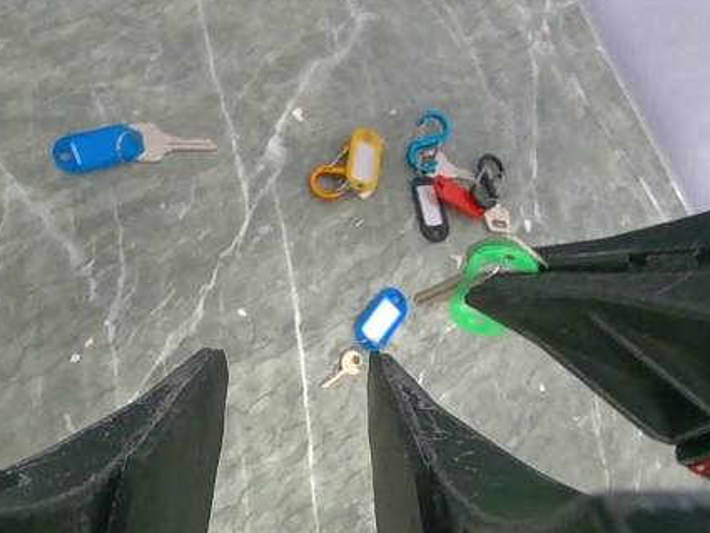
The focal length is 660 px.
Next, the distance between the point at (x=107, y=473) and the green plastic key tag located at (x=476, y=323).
6.7 inches
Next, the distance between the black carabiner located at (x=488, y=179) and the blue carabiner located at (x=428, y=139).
2.2 inches
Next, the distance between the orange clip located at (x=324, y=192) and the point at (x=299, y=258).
1.9 inches
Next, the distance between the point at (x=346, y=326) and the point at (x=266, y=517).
4.7 inches
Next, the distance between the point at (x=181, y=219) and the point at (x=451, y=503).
12.8 inches
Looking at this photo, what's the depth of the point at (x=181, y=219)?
14.5 inches
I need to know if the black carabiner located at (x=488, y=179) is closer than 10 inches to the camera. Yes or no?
no
